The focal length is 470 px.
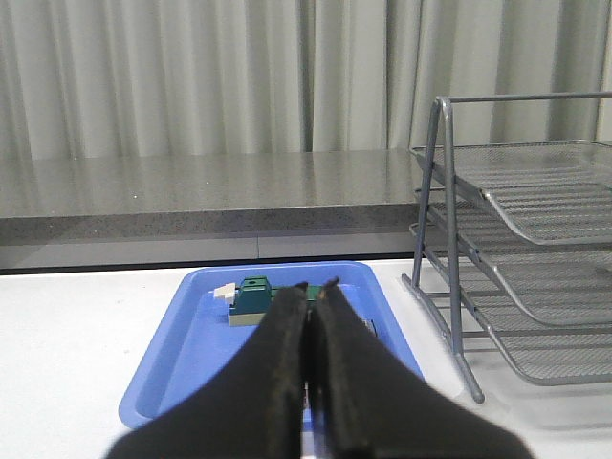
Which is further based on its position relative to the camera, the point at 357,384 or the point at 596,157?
the point at 596,157

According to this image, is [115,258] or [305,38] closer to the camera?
[115,258]

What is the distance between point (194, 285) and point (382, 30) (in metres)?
0.84

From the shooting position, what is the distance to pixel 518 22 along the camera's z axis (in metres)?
1.25

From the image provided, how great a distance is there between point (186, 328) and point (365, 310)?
0.22 metres

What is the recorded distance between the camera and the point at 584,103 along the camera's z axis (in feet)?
4.17

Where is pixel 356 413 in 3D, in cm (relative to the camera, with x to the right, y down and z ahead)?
(0.6, 2.6, 6.1)

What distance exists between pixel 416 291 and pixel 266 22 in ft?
2.74

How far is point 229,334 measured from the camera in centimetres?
54.3

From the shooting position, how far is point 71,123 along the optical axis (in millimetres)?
1252

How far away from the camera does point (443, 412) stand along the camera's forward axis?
2.47 inches

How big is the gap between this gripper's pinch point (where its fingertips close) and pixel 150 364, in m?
0.38

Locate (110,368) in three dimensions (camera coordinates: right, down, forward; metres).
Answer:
(-0.206, 0.166, 0.499)

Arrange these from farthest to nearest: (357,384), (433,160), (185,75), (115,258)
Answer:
(185,75), (115,258), (433,160), (357,384)

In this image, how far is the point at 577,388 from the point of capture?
17.54 inches

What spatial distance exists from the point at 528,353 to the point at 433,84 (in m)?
0.90

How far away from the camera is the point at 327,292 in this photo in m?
0.11

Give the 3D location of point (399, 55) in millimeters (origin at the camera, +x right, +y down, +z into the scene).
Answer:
(235, -392, 1201)

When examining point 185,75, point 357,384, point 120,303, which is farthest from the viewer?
point 185,75

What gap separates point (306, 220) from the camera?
0.74 meters

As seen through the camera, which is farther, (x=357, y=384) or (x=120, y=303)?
(x=120, y=303)

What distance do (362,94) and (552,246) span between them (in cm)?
90.6

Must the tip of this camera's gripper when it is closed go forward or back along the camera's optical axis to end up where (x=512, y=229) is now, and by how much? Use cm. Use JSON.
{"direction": "forward", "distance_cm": 26.8}

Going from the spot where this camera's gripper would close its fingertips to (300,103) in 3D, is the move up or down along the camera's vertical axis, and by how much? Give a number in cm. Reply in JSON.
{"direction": "up", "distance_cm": 30.5}

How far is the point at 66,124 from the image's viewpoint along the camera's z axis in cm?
125.2

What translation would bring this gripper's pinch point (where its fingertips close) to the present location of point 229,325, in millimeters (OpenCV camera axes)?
(-90, 103, 442)

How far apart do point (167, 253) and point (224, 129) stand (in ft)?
1.84
